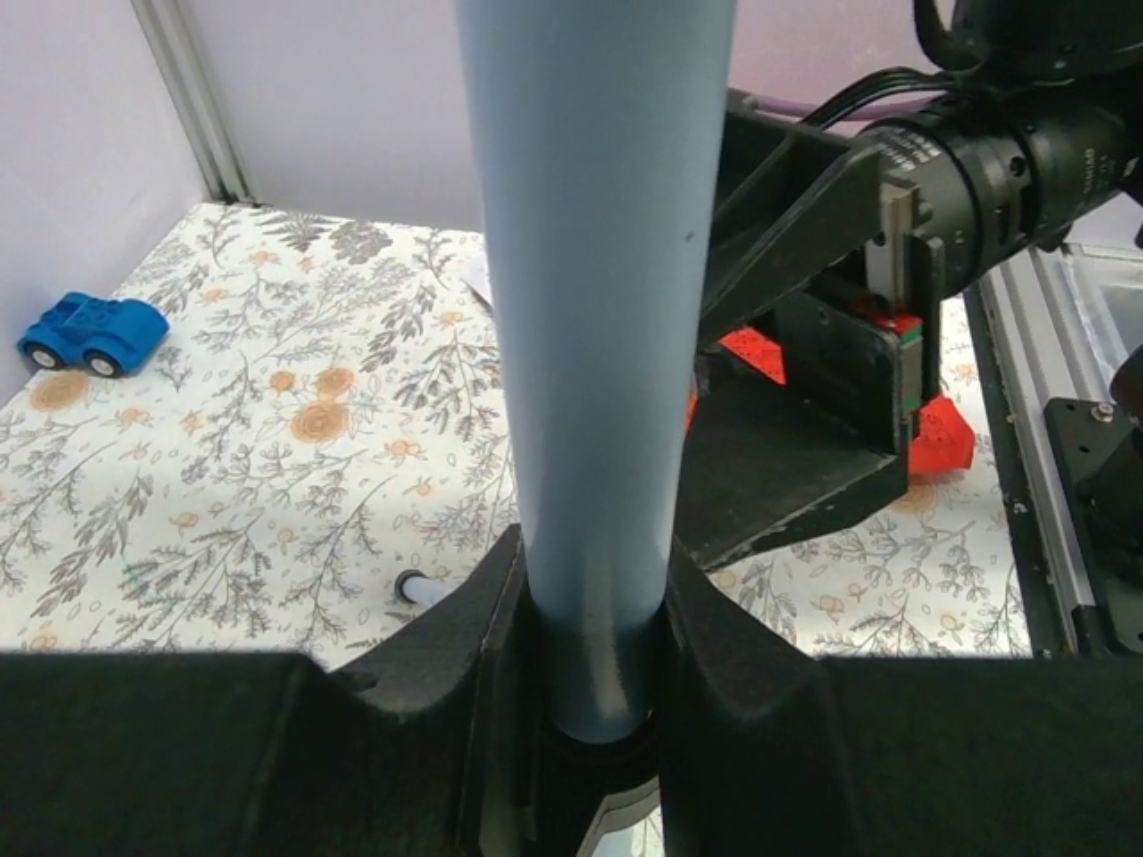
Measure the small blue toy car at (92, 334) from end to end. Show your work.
Real span ≈ 9.2 cm
Edge pixels: (29, 328), (160, 341)
Span in the image = √((160 - 29)² + (341 - 328)²) = 132 px
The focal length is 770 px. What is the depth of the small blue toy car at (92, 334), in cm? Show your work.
Distance = focal length × real span / span in the image = 770 × 9.2 / 132 = 53.7 cm
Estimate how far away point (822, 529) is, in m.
0.21
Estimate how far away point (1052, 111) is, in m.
0.22
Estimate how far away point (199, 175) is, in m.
0.74
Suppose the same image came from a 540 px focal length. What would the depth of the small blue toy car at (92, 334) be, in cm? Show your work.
Distance = focal length × real span / span in the image = 540 × 9.2 / 132 = 37.6 cm
